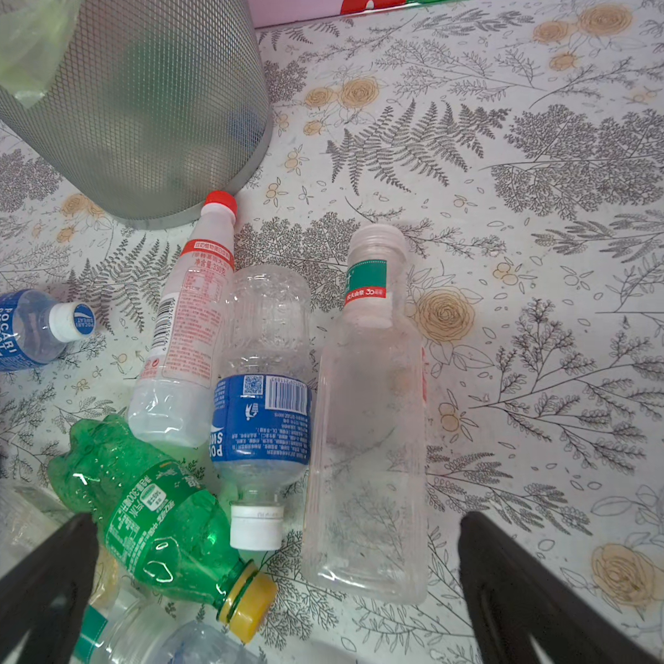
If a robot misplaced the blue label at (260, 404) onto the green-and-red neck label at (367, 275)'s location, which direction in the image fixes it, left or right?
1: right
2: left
2: left
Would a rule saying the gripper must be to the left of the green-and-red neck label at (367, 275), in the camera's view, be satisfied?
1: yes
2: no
1: yes
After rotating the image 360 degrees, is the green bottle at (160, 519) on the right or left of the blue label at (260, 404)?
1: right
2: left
2: left
